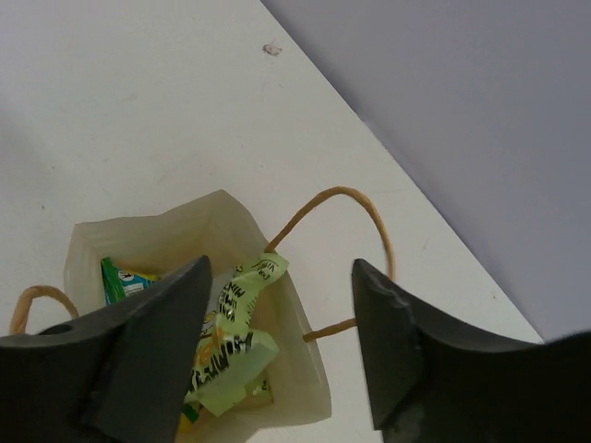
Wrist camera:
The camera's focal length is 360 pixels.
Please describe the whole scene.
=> An open, pale bag with tan loop handles sits on a white surface, with colorful packets inside it. Two dark gripper fingers reach in from the bottom of the view. A plain grey area lies beyond the edge of the white surface at the upper right.
Camera-to-point (546, 152) range? Roughly is fine.
=> I'd say 0.41 m.
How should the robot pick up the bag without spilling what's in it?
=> Lift it by its handles and keep it upright so the contents stay inside.
The light-green packet at (230, 342) is it farther from camera than point (329, 294)? (yes/no)
=> No
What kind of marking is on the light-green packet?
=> Dark printed lettering
